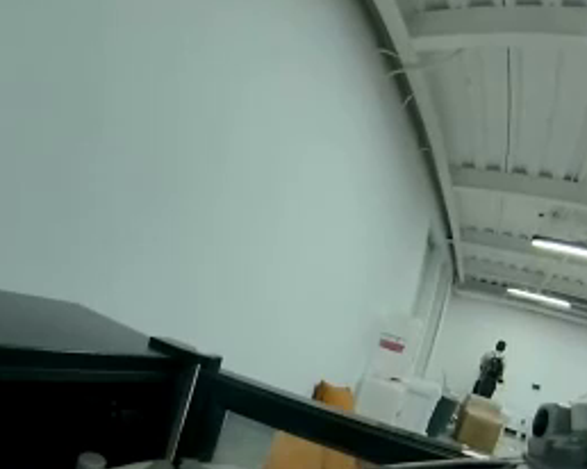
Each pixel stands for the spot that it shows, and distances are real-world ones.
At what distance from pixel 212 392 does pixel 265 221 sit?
0.801 meters

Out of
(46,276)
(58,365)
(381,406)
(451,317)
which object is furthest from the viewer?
(451,317)

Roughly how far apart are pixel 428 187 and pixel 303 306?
2568 millimetres

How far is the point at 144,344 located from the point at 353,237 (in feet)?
5.091

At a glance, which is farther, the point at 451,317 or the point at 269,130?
the point at 451,317

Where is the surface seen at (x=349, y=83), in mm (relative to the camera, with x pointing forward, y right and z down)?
(1659, 281, -702)

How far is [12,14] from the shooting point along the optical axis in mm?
433

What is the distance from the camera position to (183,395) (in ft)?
1.258

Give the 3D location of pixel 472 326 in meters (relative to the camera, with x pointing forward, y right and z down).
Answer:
(5.827, 3.077, 1.431)

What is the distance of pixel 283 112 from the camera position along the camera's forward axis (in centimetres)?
118.8

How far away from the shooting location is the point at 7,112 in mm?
447

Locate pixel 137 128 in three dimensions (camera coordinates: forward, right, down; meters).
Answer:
(0.693, -0.322, -0.242)

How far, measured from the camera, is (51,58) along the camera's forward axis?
0.508m

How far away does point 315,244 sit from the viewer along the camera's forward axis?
1.480 m

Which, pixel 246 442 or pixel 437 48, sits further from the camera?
pixel 437 48

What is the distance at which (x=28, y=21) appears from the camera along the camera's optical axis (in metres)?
0.460

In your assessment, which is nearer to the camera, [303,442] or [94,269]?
[303,442]

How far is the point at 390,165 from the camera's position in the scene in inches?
90.98

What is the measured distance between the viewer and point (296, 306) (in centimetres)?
141.4

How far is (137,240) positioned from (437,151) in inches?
110.25

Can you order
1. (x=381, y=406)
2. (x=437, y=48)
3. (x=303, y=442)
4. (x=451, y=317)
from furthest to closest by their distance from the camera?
(x=451, y=317) → (x=381, y=406) → (x=437, y=48) → (x=303, y=442)

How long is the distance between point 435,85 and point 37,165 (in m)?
2.647

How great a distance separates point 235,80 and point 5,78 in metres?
0.628
